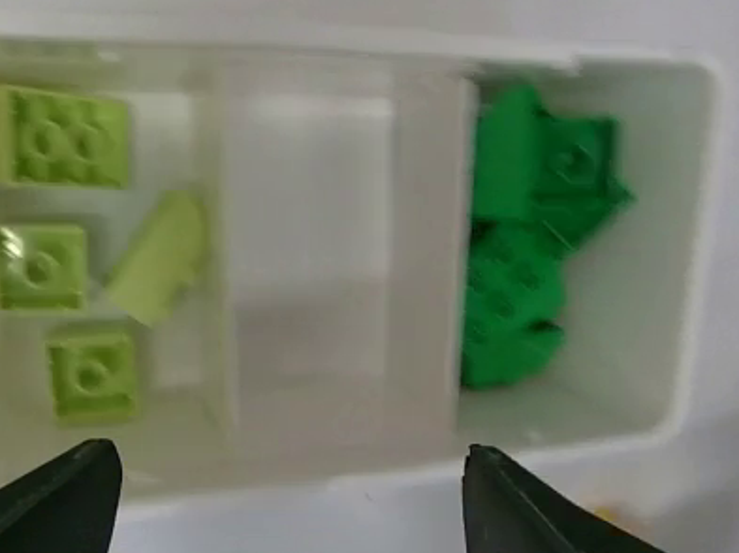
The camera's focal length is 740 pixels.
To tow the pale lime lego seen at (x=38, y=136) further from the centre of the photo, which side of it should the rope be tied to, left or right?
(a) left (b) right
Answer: a
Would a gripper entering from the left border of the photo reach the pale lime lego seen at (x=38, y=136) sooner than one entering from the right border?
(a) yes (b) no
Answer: a
